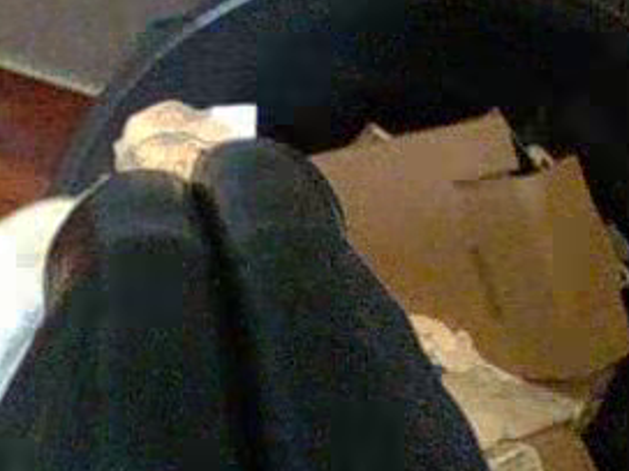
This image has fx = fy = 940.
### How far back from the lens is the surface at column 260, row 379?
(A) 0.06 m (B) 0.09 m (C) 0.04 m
A

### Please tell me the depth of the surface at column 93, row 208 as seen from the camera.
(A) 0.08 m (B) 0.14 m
A

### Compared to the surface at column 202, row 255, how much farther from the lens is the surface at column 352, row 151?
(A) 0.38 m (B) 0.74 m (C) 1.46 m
A

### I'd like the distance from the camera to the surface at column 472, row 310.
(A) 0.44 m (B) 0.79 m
A

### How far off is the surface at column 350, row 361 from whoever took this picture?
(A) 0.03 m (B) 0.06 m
B

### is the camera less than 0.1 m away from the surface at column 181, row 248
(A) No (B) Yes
B

